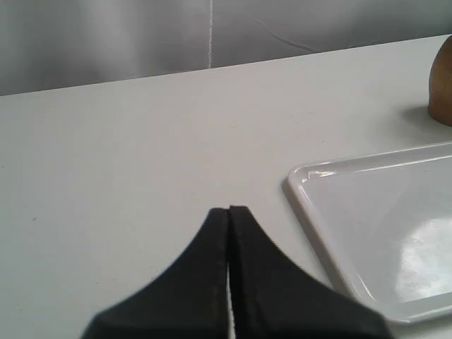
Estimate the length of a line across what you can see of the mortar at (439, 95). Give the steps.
True size: about 9.0 cm
Edge pixels: (439, 49), (439, 122)
Apparent size = 122 - 49 = 73 px
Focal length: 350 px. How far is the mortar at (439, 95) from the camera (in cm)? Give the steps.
Depth = focal length * true size / apparent size = 350 * 9.0 / 73 = 43.2 cm
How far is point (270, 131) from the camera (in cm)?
45.4
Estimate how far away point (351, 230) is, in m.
0.321
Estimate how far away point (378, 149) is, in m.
0.406
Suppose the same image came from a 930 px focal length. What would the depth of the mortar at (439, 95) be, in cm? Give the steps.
Depth = focal length * true size / apparent size = 930 * 9.0 / 73 = 114.7 cm
